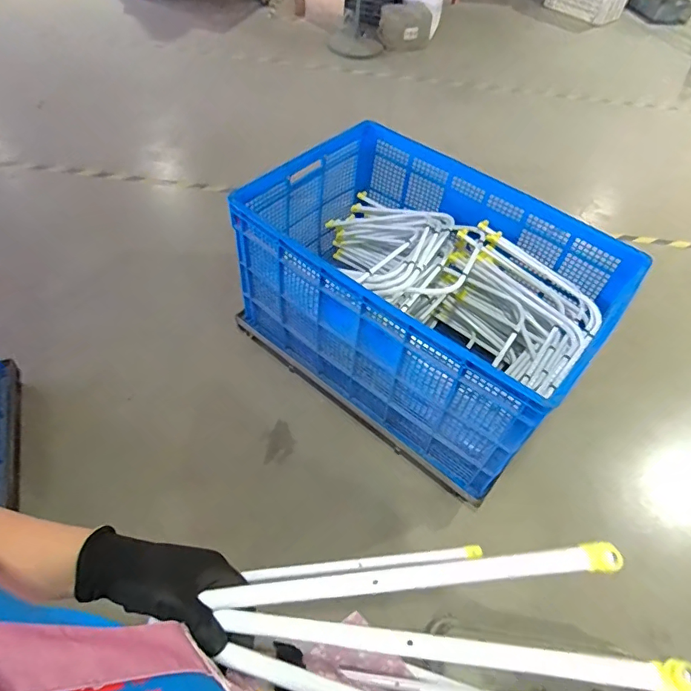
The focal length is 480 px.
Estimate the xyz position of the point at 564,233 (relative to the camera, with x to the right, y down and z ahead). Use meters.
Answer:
(0.698, -0.358, 1.539)

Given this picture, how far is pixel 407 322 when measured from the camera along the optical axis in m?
1.209

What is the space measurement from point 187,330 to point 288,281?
2.241ft

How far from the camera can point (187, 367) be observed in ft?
6.336

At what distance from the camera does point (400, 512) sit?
205.1 centimetres

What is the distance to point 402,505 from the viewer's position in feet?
6.736

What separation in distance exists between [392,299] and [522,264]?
1.656 ft

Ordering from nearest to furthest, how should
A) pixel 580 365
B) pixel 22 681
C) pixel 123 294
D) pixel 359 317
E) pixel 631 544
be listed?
pixel 22 681
pixel 580 365
pixel 359 317
pixel 631 544
pixel 123 294

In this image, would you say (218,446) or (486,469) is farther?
(218,446)

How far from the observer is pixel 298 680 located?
1.276 ft

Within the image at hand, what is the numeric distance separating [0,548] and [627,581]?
1830 mm

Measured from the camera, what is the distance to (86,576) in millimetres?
379

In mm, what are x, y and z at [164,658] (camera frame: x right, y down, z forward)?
(-94, 163, 251)

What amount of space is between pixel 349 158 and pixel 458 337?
32.15 inches

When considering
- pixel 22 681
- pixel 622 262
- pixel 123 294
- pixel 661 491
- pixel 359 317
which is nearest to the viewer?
pixel 22 681

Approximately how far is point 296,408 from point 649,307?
1.923m

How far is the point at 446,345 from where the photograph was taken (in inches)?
45.76

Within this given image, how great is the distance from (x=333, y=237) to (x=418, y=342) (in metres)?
0.939

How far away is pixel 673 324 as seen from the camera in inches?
95.87

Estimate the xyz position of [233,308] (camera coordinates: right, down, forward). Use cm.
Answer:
(-45.5, -15.1, 195.2)

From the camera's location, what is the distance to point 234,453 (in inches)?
70.54

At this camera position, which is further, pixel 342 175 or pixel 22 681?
pixel 342 175

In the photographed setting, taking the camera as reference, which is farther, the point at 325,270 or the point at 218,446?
the point at 218,446
